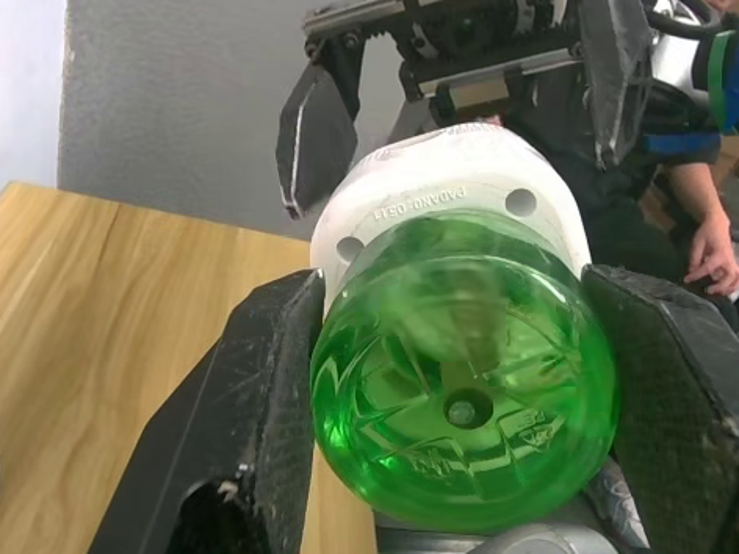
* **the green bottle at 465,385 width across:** 4 centimeters
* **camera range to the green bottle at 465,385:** 8 centimeters
